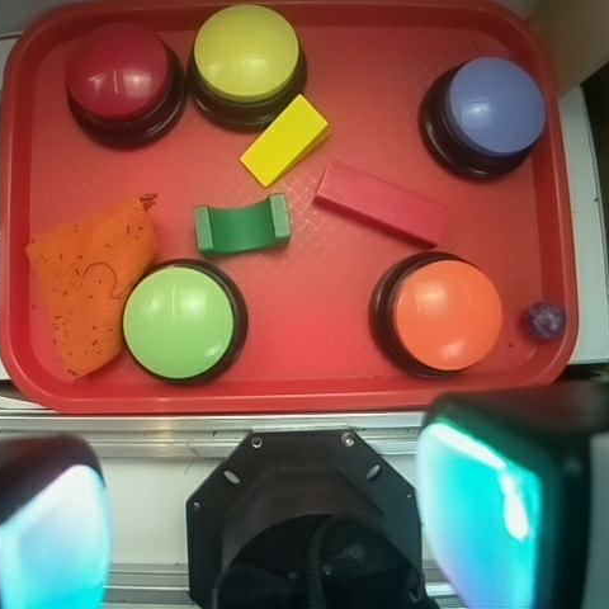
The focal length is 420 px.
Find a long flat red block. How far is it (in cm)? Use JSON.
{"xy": [382, 203], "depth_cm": 28.3}
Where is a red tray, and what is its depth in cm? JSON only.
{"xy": [298, 368], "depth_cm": 29.7}
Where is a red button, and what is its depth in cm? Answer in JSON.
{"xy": [119, 79], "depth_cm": 26.9}
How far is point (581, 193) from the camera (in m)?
0.310
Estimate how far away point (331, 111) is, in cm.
30.3
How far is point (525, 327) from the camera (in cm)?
29.8
